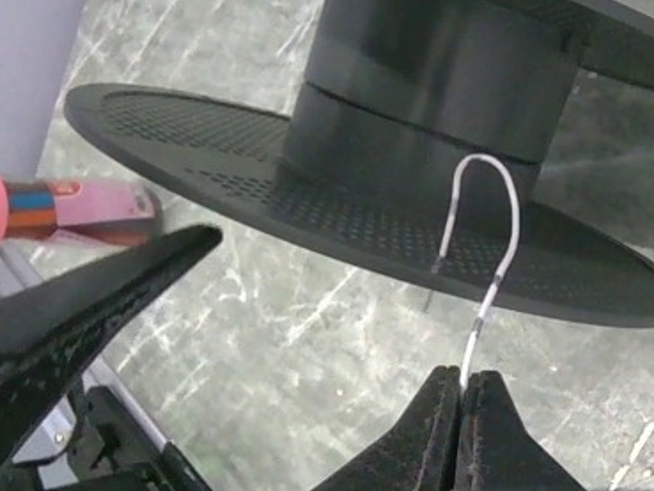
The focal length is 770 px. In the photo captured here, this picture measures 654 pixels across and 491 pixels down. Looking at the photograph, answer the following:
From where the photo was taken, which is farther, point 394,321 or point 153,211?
point 153,211

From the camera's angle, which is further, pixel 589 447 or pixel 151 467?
pixel 151 467

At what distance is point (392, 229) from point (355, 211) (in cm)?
1.1

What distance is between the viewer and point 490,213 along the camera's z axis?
0.692 ft

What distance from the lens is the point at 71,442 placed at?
58.5 cm

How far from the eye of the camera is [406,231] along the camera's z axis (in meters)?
0.191

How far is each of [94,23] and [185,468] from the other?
0.320 meters

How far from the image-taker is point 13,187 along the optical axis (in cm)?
48.1

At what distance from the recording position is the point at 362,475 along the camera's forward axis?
90mm

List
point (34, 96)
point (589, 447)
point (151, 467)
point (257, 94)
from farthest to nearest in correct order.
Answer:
1. point (34, 96)
2. point (151, 467)
3. point (257, 94)
4. point (589, 447)

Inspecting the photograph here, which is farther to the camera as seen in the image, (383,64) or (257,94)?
(257,94)

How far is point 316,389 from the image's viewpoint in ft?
1.408

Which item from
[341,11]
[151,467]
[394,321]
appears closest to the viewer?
[341,11]

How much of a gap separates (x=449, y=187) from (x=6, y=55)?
499 millimetres

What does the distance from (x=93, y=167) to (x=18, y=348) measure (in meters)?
0.445

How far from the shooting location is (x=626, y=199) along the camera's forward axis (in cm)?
30.1

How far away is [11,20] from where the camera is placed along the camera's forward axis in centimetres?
61.2

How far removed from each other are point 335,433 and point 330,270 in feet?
0.288

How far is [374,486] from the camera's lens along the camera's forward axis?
0.283 ft

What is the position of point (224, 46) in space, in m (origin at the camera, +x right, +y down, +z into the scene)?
(-0.059, -0.119, 0.496)

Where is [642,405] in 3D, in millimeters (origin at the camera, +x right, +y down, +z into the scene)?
(127, 65, 292)

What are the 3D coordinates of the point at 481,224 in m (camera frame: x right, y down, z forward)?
(0.043, -0.006, 0.210)

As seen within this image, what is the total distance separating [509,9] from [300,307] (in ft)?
0.874
